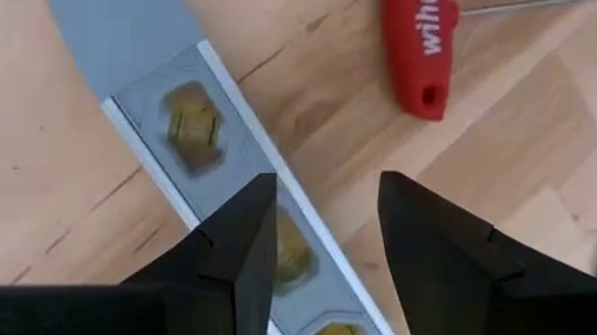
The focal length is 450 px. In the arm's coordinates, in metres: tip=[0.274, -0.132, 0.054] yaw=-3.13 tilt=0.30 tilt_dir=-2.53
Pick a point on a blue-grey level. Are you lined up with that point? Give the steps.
Blue-grey level: at (190, 126)
Where the gripper would land: (276, 138)
Offset right in the picture ~ -0.032 m
Offset up in the picture ~ 0.009 m
Picture right, in the arm's axes = (cos(yaw), sin(yaw)) = (cos(-3.13), sin(-3.13)) = (-1.000, -0.012)
Picture up, in the arm's axes = (-sin(yaw), cos(yaw)) = (0.012, -1.000)
Move = offset right * picture right + offset up * picture up = -0.032 * (-1.000, -0.012) + 0.009 * (0.012, -1.000) = (0.032, -0.009) m
Target = tip + move = (0.274, -0.132) + (0.032, -0.009) = (0.306, -0.141) m
Length of the move = sqrt(0.032**2 + (-0.009)**2) = 0.033 m
Lined up (within 0.02 m)? 0.033 >= 0.02, so no
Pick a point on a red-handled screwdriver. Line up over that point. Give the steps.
Red-handled screwdriver: at (418, 8)
Where the gripper would land: (276, 138)
Offset right in the picture ~ 0.049 m
Offset up in the picture ~ 0.047 m
Picture right, in the arm's axes = (cos(yaw), sin(yaw)) = (cos(-3.13), sin(-3.13)) = (-1.000, -0.012)
Picture up, in the arm's axes = (-sin(yaw), cos(yaw)) = (0.012, -1.000)
Move = offset right * picture right + offset up * picture up = 0.049 * (-1.000, -0.012) + 0.047 * (0.012, -1.000) = (-0.048, -0.048) m
Target = tip + move = (0.274, -0.132) + (-0.048, -0.048) = (0.226, -0.180) m
Length of the move = sqrt((-0.048)**2 + (-0.048)**2) = 0.068 m
Lined up before moving (within 0.02 m)? 0.068 >= 0.02, so no
